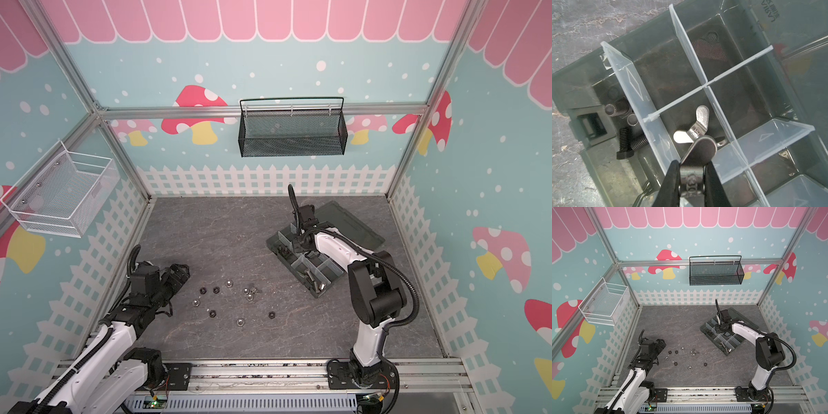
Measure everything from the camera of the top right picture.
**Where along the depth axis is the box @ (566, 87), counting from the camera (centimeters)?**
About 13.4 cm.

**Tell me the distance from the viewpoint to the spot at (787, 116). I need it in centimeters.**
I'd estimate 13.9 cm.

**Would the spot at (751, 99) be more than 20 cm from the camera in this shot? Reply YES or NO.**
NO

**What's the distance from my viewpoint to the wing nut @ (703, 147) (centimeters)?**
Close to 8.5 cm.

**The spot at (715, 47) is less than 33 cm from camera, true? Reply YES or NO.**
YES

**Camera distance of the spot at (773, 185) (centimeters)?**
I'd estimate 17.1 cm.

